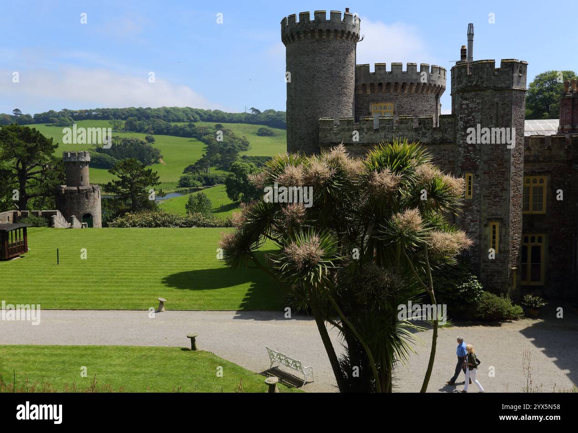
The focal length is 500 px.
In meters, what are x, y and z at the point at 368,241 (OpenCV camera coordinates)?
(2.09, 0.65, 13.10)

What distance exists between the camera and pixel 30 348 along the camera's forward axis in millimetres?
19752

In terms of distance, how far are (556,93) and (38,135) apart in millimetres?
65592

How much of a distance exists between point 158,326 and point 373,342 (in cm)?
1375

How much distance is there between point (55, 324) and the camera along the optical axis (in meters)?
23.5

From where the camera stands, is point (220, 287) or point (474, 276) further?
point (220, 287)

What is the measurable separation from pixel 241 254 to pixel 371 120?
16660mm

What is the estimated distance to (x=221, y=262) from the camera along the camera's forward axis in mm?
35212

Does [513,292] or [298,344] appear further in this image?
[513,292]

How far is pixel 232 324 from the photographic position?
2359 centimetres

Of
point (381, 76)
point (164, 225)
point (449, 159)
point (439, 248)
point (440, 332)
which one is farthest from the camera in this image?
point (164, 225)

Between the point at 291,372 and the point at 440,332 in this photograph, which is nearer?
the point at 291,372

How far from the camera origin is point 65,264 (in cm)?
3429

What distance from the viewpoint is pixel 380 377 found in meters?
13.0

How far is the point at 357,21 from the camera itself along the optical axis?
101 ft

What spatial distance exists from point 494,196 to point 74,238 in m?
34.8

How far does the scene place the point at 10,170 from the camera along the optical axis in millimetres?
57737

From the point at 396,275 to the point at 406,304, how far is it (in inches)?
102

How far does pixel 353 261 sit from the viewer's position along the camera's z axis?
43.0 feet

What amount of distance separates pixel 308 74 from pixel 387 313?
21019 millimetres

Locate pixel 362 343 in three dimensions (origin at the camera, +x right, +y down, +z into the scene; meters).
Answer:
(1.77, 3.06, 11.99)

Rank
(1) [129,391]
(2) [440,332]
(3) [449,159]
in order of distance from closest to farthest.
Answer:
(1) [129,391], (2) [440,332], (3) [449,159]
